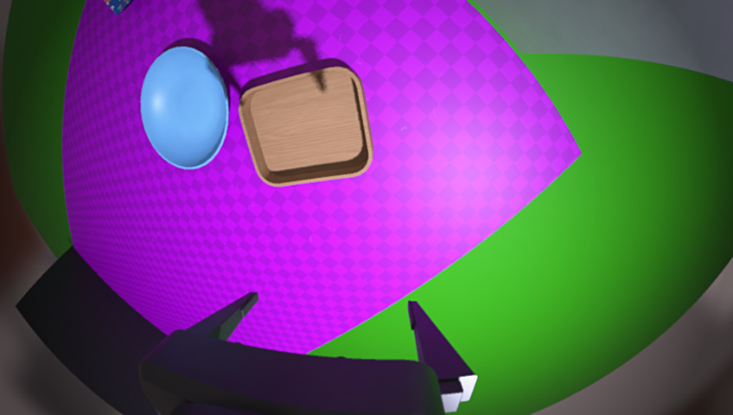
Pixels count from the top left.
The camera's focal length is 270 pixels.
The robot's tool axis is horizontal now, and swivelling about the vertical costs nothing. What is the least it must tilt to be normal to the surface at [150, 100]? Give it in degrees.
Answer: 38°.
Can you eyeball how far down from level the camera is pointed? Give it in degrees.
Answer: 60°.
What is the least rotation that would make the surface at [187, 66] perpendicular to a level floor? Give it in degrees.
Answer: 58°.
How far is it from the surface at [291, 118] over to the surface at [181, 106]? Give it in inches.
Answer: 7.3 inches.
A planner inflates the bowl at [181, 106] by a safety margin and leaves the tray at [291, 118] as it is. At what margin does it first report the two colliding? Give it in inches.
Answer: 0.5 inches.
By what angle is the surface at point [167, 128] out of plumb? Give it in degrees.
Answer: 54°.
